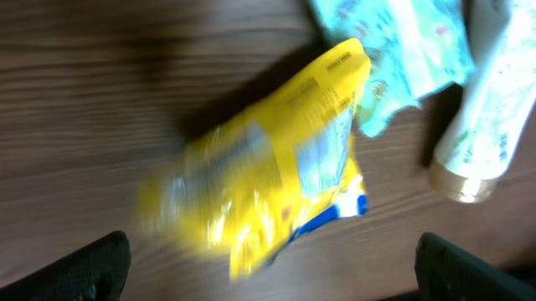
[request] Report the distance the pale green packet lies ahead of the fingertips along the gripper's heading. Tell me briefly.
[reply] 7.9 centimetres ahead.
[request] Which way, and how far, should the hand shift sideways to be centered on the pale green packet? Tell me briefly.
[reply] Just about 7.1 centimetres right.
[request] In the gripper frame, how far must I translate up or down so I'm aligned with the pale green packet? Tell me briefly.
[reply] 6.7 centimetres up in the tool frame.
